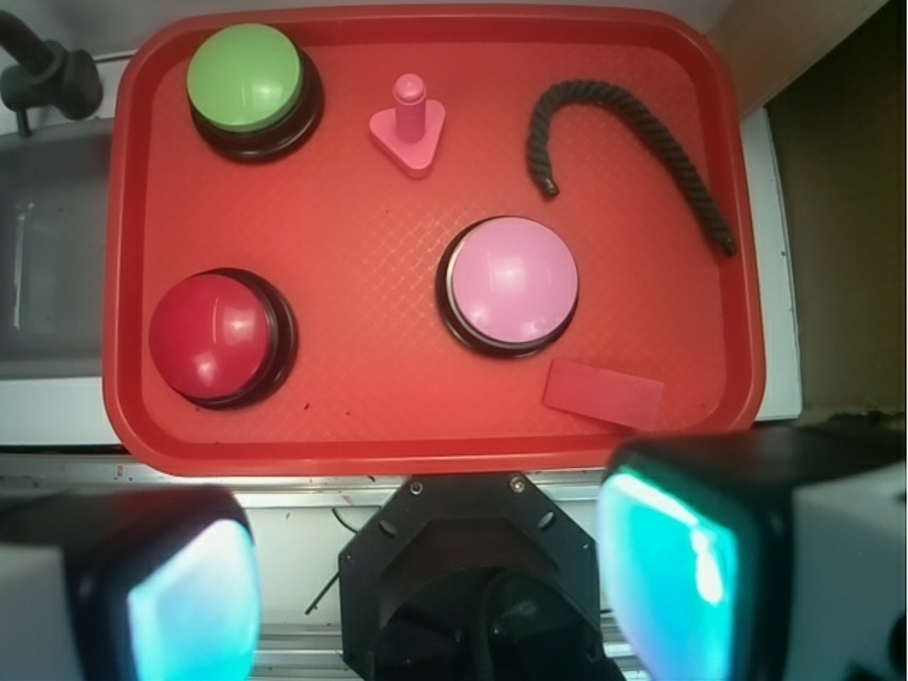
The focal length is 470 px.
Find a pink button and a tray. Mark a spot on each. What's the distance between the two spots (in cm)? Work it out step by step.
Pink button: at (511, 280), depth: about 26.8 cm
Tray: at (353, 426), depth: about 29.2 cm
Gap across the image: about 12.8 cm
Depth gap = 29.2 - 26.8 = 2.4 cm
Distance = sqrt(gap across the image^2 + depth gap^2) = sqrt(12.8^2 + 2.4^2) = 13.0 cm
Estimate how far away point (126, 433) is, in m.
0.276
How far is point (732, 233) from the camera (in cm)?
29.5
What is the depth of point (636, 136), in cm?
30.8
